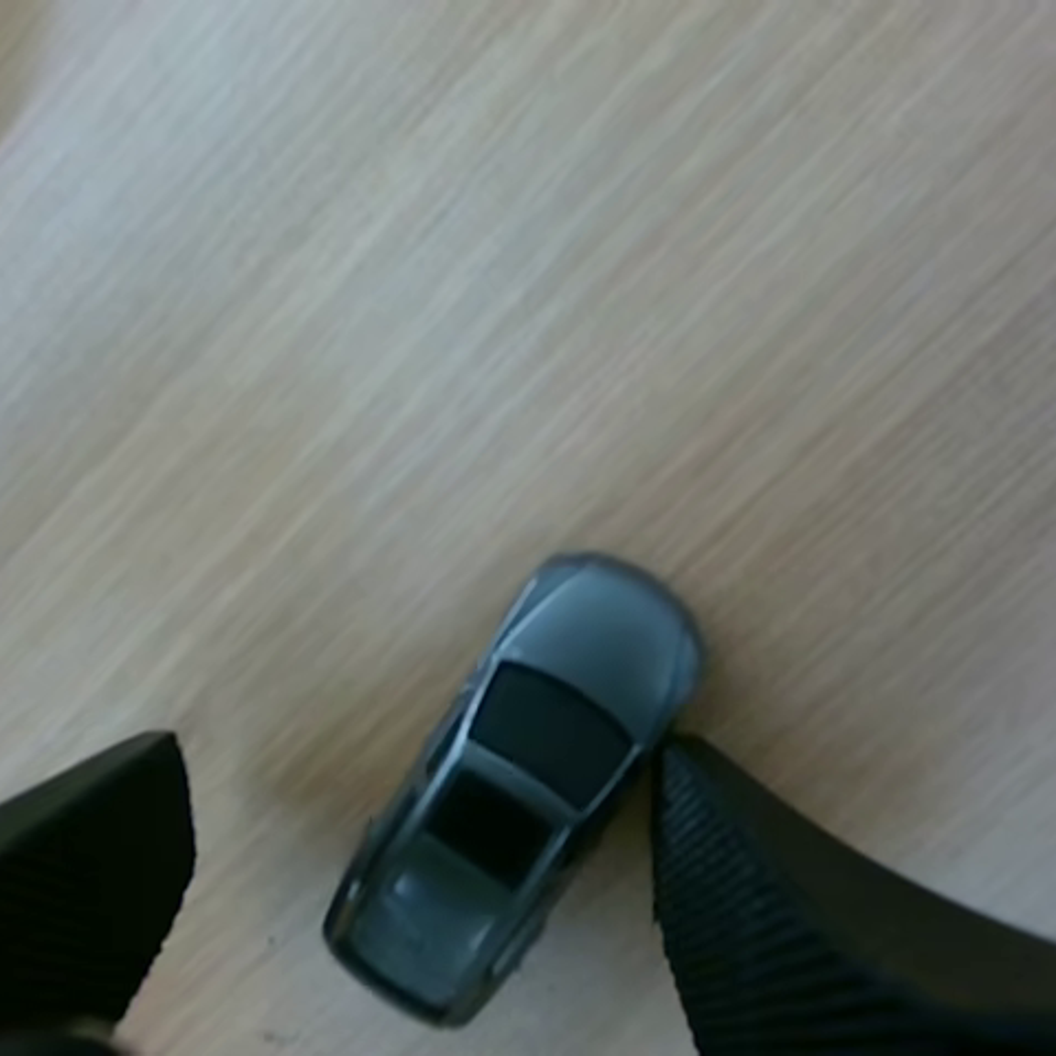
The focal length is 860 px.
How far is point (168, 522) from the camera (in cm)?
12.1
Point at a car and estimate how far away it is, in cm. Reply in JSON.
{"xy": [584, 680], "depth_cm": 9.2}
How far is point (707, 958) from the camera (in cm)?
8.6
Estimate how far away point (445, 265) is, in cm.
11.2
